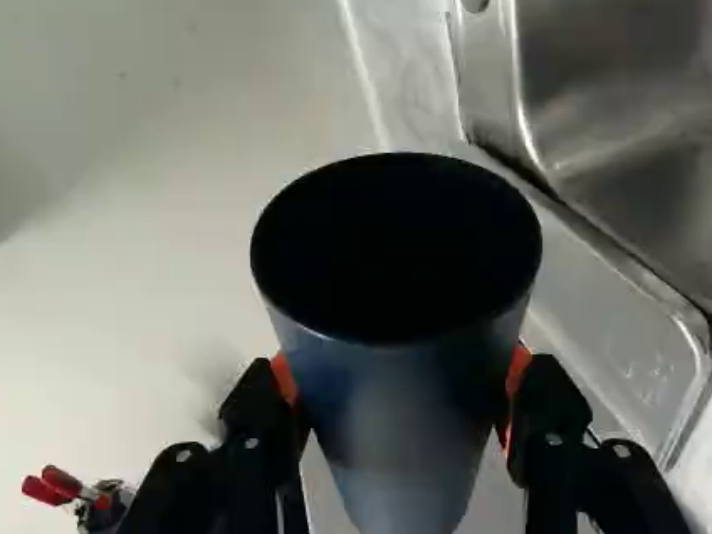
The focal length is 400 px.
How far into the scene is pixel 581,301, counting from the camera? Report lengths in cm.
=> approx. 34.1 cm
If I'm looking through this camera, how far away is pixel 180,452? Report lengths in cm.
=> approx. 12.7 cm
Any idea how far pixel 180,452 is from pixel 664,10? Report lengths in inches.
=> approx. 16.7 in
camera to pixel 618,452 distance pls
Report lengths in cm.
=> approx. 11.2 cm
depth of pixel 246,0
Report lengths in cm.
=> approx. 37.8 cm
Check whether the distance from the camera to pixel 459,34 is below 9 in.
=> no
